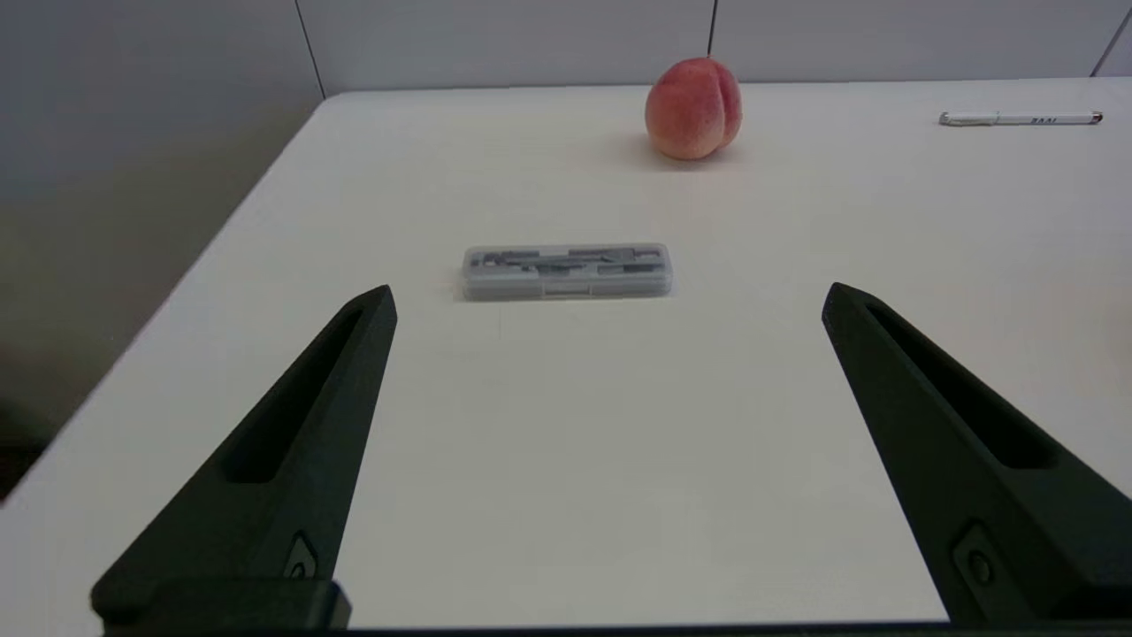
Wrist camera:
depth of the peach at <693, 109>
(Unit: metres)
Looks like 0.429m.
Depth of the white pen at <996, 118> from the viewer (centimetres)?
Roughly 51.0cm.
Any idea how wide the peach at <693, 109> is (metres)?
About 0.074m.
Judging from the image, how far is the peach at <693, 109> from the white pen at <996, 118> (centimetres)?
It's about 30.2cm.
